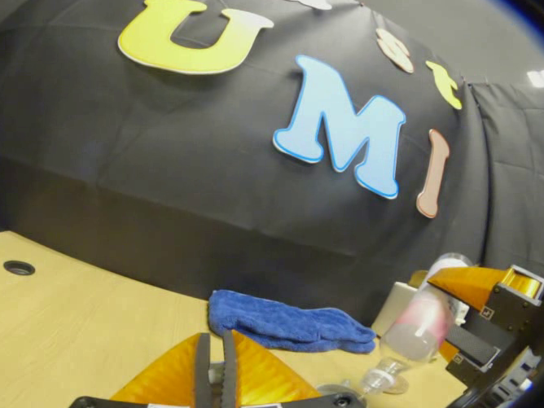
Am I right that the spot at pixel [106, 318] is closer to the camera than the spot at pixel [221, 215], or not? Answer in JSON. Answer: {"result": true}
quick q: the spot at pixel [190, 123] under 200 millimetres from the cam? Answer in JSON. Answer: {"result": false}
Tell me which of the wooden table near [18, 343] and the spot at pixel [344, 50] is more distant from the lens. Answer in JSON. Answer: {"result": "spot at pixel [344, 50]"}
